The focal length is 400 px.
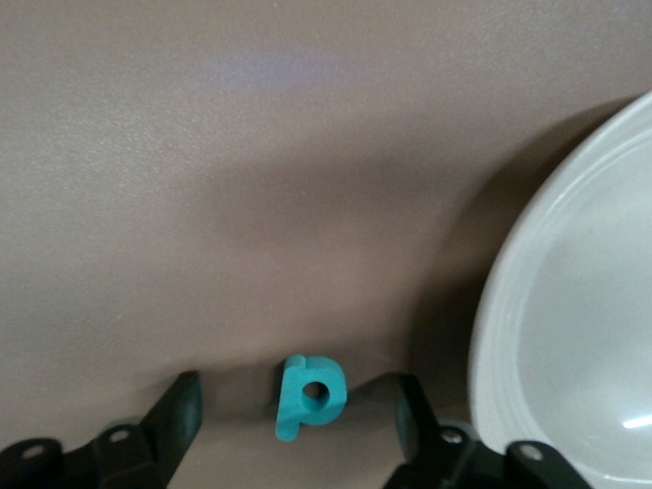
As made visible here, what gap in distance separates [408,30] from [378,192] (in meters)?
0.053

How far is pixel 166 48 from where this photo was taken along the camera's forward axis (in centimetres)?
12.5

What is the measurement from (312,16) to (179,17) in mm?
42

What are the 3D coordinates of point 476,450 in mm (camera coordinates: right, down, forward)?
(40, 55, 105)

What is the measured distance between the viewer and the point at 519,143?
0.137 metres

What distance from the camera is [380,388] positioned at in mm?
153

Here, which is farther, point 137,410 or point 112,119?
point 137,410

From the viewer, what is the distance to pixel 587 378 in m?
0.151

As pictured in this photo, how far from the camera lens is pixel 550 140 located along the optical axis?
13.7 cm

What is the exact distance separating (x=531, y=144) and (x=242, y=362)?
0.130 m

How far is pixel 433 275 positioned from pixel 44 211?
13.8 centimetres

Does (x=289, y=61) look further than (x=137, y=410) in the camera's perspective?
No

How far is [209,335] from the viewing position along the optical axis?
5.71 inches

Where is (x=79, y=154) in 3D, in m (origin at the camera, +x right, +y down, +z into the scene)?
(-0.083, -0.031, 0.130)

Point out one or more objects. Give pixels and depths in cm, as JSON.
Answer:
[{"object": "beige plate", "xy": [550, 336], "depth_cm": 14.5}]

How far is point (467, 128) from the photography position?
13.5cm

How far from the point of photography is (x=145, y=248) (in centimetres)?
13.7
